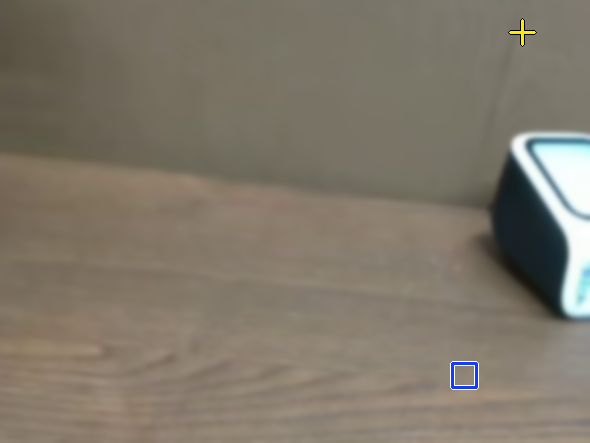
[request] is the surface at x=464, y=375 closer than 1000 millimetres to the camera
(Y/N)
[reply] Y
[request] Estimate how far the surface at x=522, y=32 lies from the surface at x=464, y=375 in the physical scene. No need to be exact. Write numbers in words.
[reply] two hundred ninety-six millimetres
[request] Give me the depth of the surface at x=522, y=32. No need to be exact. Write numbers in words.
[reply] five hundred seventy-three millimetres
